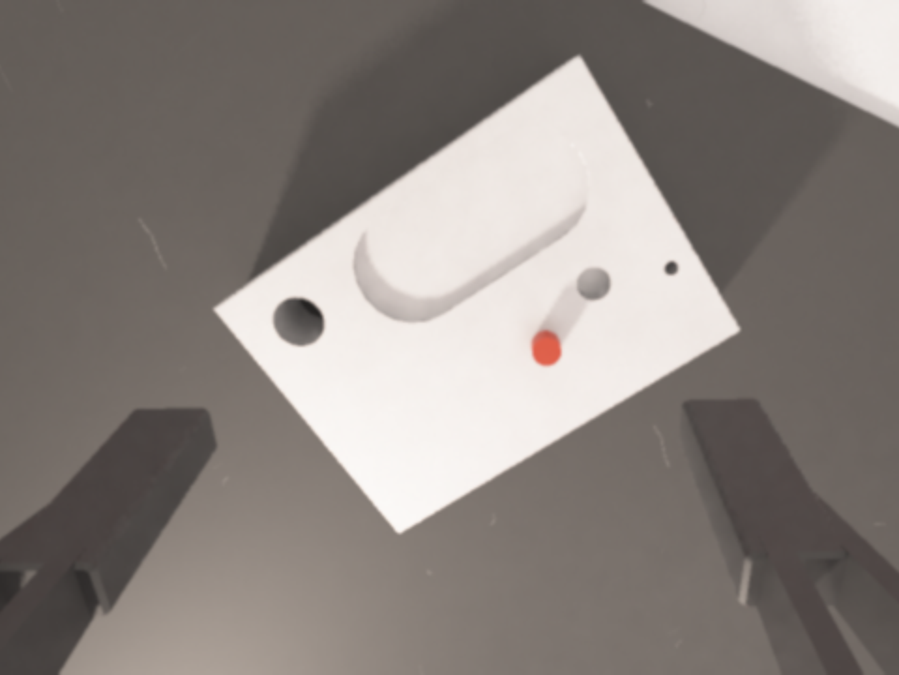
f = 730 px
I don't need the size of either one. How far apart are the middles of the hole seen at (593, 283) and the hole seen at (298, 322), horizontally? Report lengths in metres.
0.08
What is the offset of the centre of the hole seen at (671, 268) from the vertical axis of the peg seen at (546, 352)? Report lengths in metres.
0.04
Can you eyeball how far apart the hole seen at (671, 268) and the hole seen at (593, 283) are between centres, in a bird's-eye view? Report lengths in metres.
0.02
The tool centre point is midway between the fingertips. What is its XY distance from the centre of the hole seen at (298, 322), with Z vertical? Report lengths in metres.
0.05
